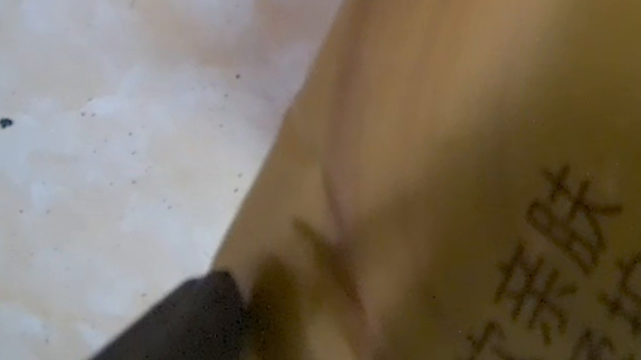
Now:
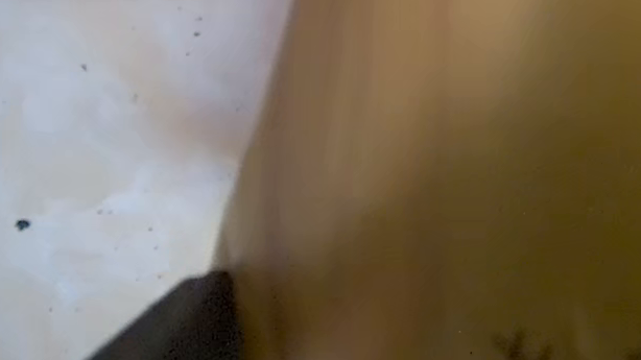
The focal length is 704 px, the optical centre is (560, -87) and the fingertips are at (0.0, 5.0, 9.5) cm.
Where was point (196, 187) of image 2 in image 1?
[179, 94]
